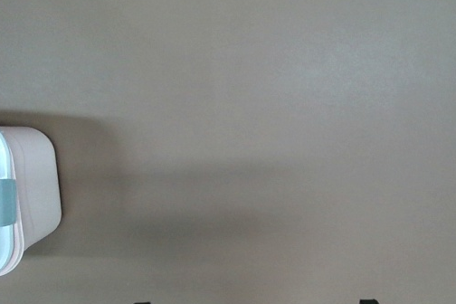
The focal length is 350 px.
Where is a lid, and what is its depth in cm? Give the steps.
Position in the image: (1, 182)
Opposite edges: (2, 135), (2, 268)
Size in the image = 268 - 135 = 133 px
Real size ≈ 19.4 cm
Distance from the camera = focal length · real size / size in the image = 350 · 19.4 / 133 = 51.1 cm
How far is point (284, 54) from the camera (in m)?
0.568
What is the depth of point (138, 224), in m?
0.639
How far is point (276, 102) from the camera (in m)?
0.584
